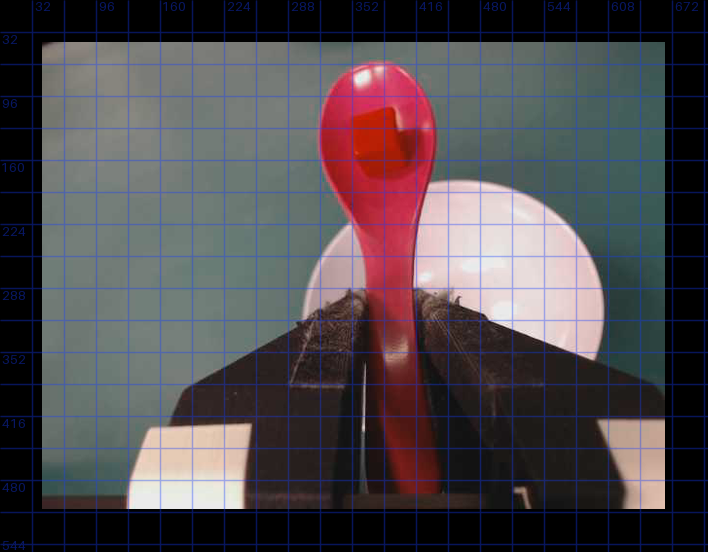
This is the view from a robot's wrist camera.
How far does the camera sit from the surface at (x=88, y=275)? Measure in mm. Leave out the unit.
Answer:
476
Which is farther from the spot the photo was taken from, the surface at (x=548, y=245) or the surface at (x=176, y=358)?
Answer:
surface at (x=176, y=358)
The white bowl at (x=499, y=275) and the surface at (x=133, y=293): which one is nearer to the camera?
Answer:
white bowl at (x=499, y=275)
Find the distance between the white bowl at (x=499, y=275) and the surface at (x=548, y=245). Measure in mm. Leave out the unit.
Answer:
40
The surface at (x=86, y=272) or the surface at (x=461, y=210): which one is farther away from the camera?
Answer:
surface at (x=86, y=272)
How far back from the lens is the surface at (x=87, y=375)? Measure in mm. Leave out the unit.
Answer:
437
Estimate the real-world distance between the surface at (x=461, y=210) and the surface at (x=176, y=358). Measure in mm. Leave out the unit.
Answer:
213
